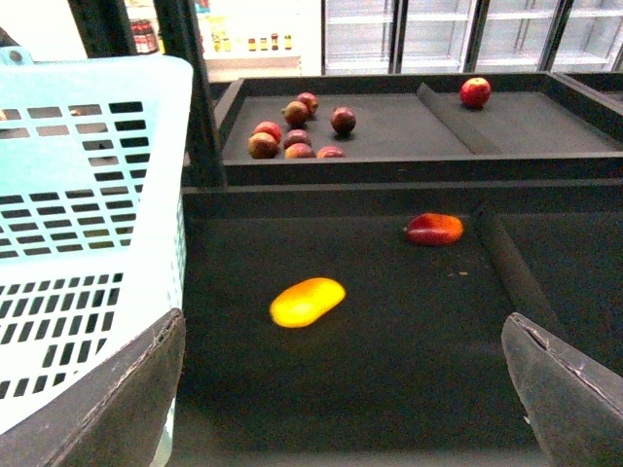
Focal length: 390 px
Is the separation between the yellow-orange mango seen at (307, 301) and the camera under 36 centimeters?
No.
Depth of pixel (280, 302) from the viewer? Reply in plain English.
It's roughly 56.1 centimeters from the lens.
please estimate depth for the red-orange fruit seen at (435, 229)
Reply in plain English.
That's 72.6 centimeters.
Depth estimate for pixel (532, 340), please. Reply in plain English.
I'd estimate 8.8 centimeters.
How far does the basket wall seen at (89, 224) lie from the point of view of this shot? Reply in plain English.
The basket wall seen at (89, 224) sits about 37.6 centimeters away.
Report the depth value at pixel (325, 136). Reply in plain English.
Estimated at 113.3 centimeters.
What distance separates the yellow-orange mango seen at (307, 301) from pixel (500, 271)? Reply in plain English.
Close to 35.3 centimeters.
